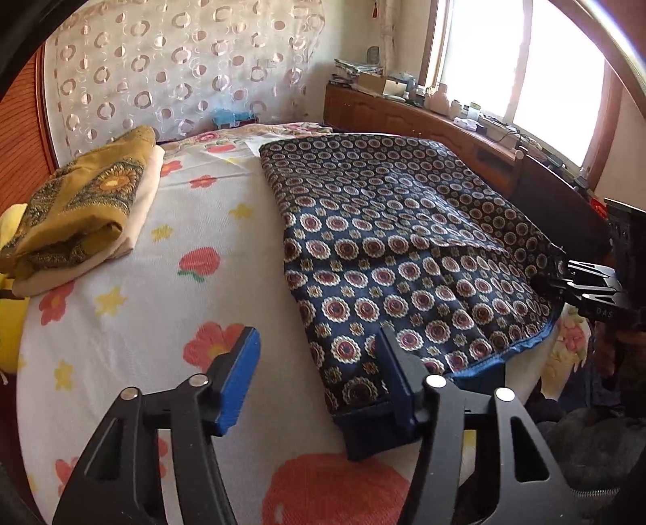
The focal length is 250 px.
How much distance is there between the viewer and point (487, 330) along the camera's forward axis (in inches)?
5.01

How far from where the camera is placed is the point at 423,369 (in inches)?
3.15

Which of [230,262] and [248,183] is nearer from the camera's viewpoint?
[230,262]

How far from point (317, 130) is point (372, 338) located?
138.5 cm

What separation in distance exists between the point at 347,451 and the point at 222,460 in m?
0.060

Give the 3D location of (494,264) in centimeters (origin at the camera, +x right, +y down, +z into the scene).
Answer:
(15.2, -0.6, 17.4)

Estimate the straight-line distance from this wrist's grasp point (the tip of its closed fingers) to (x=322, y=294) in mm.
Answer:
24

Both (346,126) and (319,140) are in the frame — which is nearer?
(319,140)

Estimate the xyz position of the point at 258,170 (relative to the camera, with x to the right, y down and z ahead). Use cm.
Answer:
(-7.2, -12.4, 28.4)

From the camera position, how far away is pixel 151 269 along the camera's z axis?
163 mm

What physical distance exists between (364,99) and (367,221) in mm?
1793

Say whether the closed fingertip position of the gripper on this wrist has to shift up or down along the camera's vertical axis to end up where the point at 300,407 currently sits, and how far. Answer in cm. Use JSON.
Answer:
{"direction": "down", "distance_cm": 3.3}

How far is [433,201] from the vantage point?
0.236m

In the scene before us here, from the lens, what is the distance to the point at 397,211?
21.0 cm

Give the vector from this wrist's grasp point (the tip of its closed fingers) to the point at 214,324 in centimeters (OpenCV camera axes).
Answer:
(-6.1, -0.3, 0.9)

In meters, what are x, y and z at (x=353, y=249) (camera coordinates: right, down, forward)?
(0.025, -0.015, 0.165)

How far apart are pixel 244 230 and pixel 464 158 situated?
1.327 m

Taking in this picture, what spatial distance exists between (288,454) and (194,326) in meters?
0.091

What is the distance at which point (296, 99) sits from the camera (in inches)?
68.14

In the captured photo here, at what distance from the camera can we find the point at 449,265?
0.163 meters

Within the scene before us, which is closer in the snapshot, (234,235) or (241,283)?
(241,283)

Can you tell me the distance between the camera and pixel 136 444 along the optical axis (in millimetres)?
43

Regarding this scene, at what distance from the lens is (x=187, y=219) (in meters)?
0.206

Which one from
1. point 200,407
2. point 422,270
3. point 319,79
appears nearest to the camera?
point 200,407

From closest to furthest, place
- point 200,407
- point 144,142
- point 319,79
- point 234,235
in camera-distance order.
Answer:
point 200,407 → point 234,235 → point 144,142 → point 319,79

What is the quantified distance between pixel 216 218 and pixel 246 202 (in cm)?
3.6

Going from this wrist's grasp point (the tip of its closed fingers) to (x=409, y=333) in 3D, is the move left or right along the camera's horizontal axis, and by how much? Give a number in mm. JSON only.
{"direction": "right", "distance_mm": 52}
